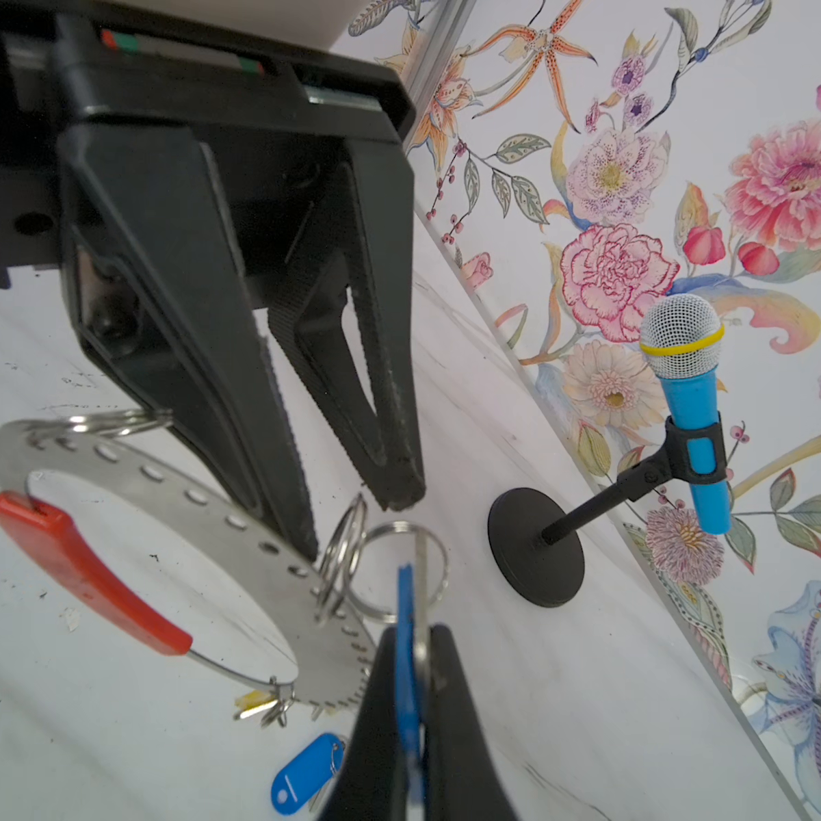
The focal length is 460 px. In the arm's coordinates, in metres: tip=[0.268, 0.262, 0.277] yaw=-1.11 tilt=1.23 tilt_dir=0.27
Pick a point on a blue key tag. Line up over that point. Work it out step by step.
Blue key tag: at (316, 765)
Going straight down, the gripper lands at: (196, 761)
Gap right in the picture ≈ 0.073 m
Gap up in the picture ≈ -0.001 m
Picture right, in the arm's axes = (cos(yaw), sin(yaw)) = (cos(-1.11), sin(-1.11)) = (0.445, -0.896)
Picture up, in the arm's axes = (-sin(yaw), cos(yaw)) = (0.896, 0.445)
Move = gap right × picture right + gap up × picture up = 0.073 × (0.445, -0.896) + (-0.001) × (0.896, 0.445) = (0.032, -0.066) m
Target = tip + move = (0.268, 0.262) + (0.032, -0.066) = (0.300, 0.196) m
Distance to move = √(0.032² + (-0.066)²) = 0.073 m
Lined up to begin with (within 0.02 m)? 0.073 ≥ 0.02, so no
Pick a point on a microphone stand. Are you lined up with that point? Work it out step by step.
Microphone stand: at (535, 542)
Going straight down, the gripper lands at: (196, 761)
Gap right in the picture ≈ 0.277 m
Gap up in the picture ≈ 0.171 m
Picture right, in the arm's axes = (cos(yaw), sin(yaw)) = (cos(-1.11), sin(-1.11)) = (0.445, -0.896)
Picture up, in the arm's axes = (-sin(yaw), cos(yaw)) = (0.896, 0.445)
Move = gap right × picture right + gap up × picture up = 0.277 × (0.445, -0.896) + 0.171 × (0.896, 0.445) = (0.276, -0.172) m
Target = tip + move = (0.268, 0.262) + (0.276, -0.172) = (0.544, 0.090) m
Distance to move = √(0.276² + (-0.172)²) = 0.325 m
Lined up (within 0.02 m)? 0.325 ≥ 0.02, so no
